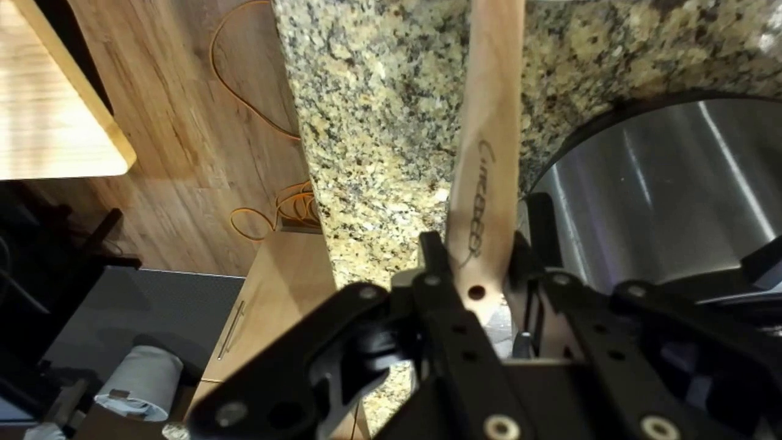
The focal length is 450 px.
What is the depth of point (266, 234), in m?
1.93
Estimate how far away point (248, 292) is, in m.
1.55
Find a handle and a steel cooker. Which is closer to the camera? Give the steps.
Handle: pixel (492, 121), depth ~ 14.6 cm
Steel cooker: pixel (666, 195), depth ~ 25.6 cm
Depths: 14.6 < 25.6
Closer: handle
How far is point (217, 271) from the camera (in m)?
2.19
